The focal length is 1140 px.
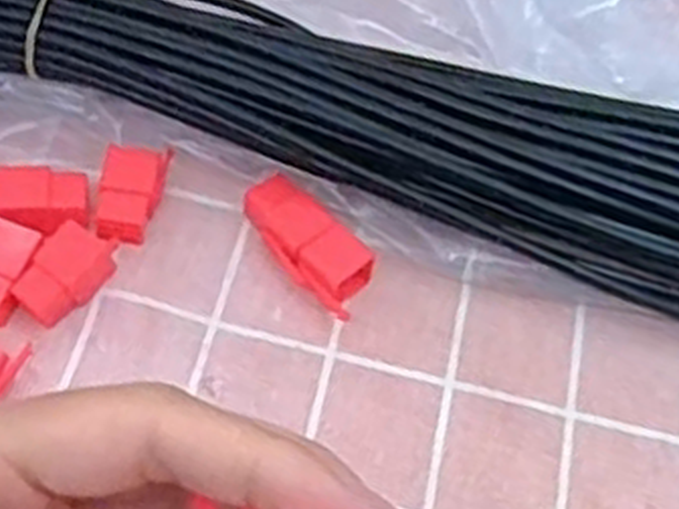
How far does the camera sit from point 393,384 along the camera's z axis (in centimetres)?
37.0

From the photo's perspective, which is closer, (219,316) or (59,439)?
(59,439)

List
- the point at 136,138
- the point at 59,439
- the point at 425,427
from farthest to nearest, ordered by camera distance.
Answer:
the point at 136,138
the point at 425,427
the point at 59,439

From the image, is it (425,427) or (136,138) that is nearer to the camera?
(425,427)

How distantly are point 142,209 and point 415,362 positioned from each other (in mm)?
104

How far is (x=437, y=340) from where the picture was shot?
381 millimetres

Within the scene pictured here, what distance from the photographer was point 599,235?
1.299 ft

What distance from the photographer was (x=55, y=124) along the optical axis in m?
0.397

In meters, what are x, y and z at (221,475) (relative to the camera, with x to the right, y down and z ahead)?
(-0.019, 0.035, 0.182)

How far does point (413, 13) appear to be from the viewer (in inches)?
17.04

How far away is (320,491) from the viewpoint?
180 millimetres

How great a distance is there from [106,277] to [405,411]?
4.18 inches

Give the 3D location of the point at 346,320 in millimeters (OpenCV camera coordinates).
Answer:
(2, 22, 378)

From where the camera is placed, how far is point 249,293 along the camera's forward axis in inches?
15.06

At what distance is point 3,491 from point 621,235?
26.5 centimetres

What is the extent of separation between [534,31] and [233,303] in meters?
0.148

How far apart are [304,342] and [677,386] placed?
0.123 metres

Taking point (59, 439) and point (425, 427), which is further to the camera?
point (425, 427)

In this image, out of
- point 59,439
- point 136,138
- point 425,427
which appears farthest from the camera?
point 136,138

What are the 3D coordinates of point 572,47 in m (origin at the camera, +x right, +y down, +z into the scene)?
(0.082, -0.074, 0.409)

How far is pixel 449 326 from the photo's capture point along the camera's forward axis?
0.384 m

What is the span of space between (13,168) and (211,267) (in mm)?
75

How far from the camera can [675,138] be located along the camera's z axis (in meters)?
0.401
